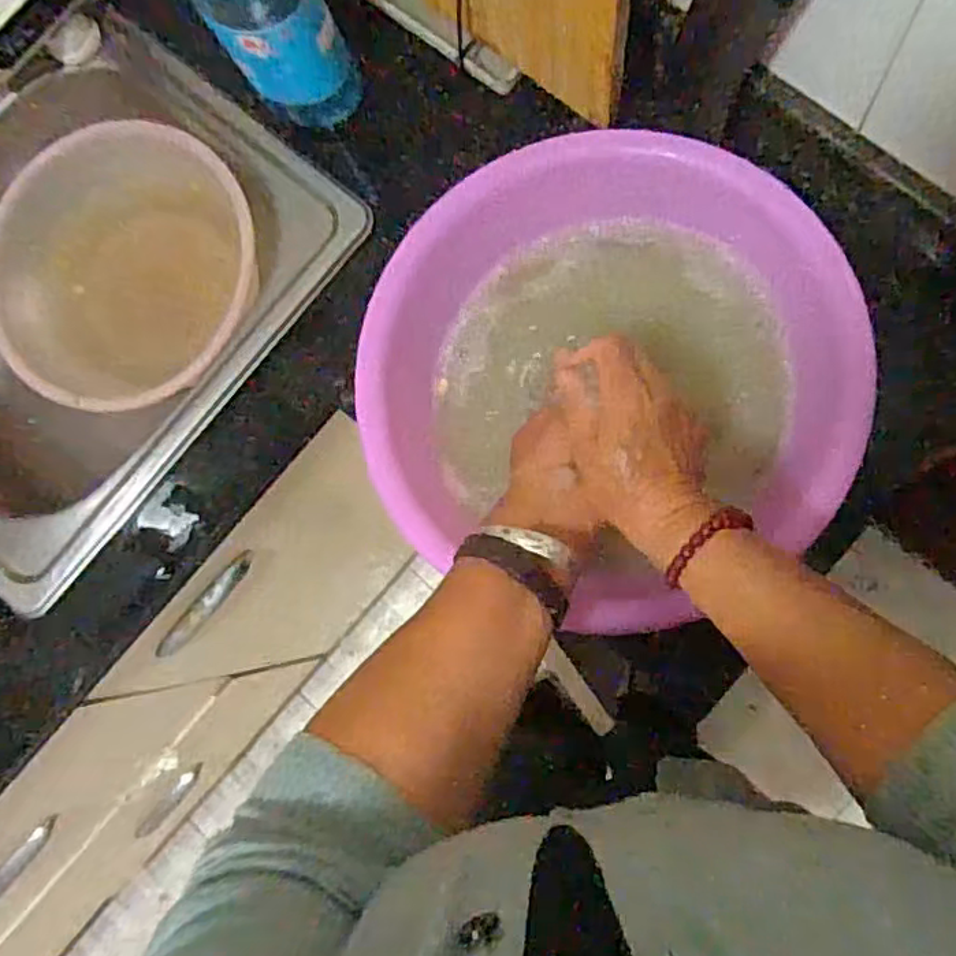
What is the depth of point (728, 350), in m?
0.492
